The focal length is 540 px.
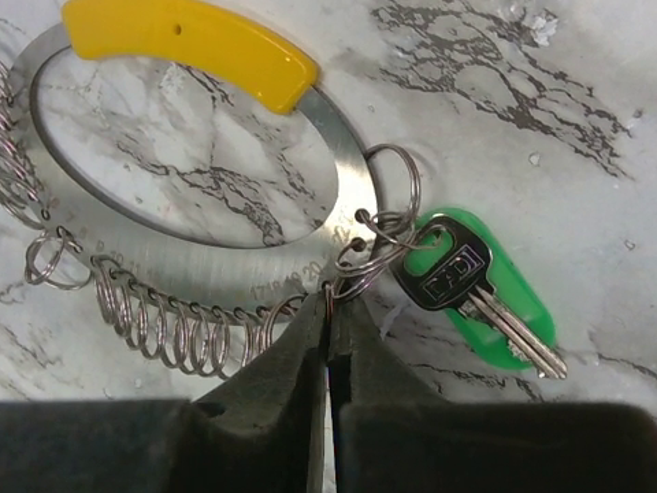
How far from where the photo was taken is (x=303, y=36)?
13.9 centimetres

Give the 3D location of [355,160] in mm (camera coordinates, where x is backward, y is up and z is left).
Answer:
(-142, 23, -7)

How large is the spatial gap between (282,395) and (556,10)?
0.327ft

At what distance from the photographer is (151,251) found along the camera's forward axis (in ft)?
0.58

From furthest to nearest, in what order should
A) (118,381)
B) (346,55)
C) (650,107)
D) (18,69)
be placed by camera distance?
(118,381), (18,69), (346,55), (650,107)

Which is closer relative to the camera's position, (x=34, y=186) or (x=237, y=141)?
(x=237, y=141)

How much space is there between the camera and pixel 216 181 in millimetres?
162

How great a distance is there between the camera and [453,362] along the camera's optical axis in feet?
0.49

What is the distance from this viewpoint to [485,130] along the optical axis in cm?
12.8

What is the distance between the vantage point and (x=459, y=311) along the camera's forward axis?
0.464 ft

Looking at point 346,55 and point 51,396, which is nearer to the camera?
point 346,55

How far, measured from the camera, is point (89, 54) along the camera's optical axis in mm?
163

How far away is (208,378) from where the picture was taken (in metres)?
0.19

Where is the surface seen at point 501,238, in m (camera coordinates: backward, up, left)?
(-0.134, 0.002, -0.044)

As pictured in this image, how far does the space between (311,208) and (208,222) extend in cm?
3.6

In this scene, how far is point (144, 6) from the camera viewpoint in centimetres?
14.9

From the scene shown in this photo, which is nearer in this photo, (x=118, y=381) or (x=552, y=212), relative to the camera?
(x=552, y=212)

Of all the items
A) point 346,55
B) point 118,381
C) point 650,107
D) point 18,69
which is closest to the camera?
point 650,107

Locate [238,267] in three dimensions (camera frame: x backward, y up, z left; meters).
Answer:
(-0.167, -0.006, 0.027)

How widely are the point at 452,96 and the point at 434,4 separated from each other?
0.02 meters

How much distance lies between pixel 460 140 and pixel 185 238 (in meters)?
0.09

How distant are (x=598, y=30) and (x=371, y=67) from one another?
0.173 ft
